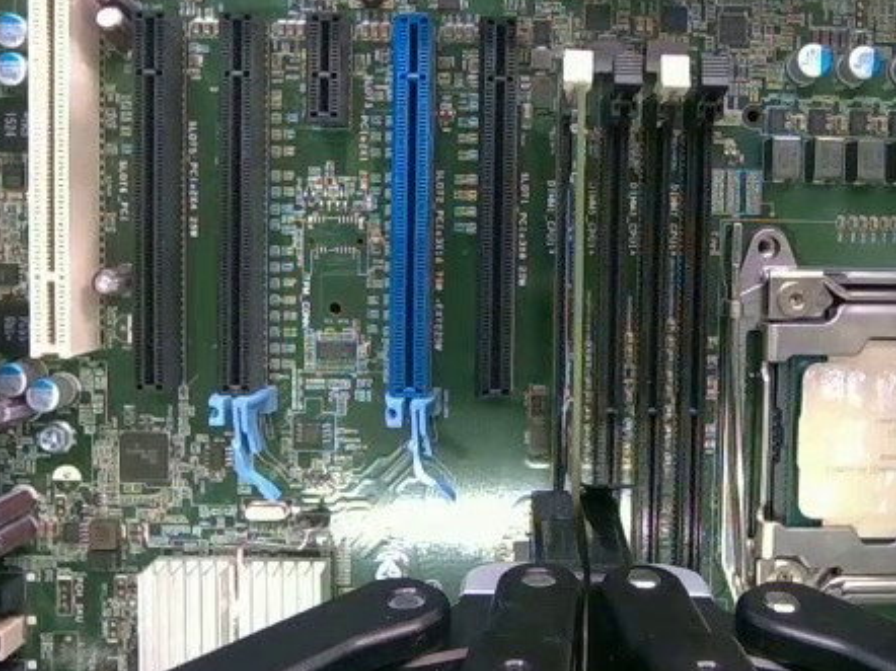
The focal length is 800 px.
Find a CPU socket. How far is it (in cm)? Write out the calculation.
Location: (880, 418)
Edge pixels: (873, 600), (882, 270)
Size in pixels = √((882 - 873)² + (600 - 270)²) = 330 px
Real size ≈ 8.3 cm
Distance = focal length · real size / size in pixels = 800 · 8.3 / 330 = 20.1 cm
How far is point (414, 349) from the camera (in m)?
0.19
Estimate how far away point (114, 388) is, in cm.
19.6
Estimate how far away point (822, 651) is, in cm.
9.1
